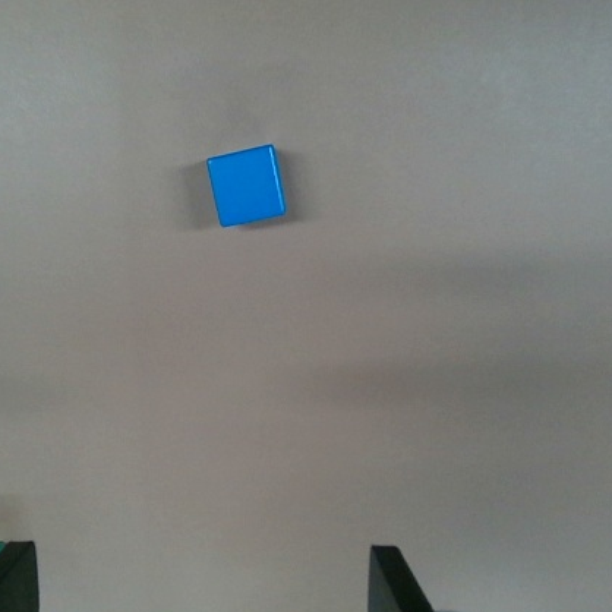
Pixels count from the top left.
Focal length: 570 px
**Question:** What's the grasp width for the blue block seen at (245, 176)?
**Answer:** 4.8cm

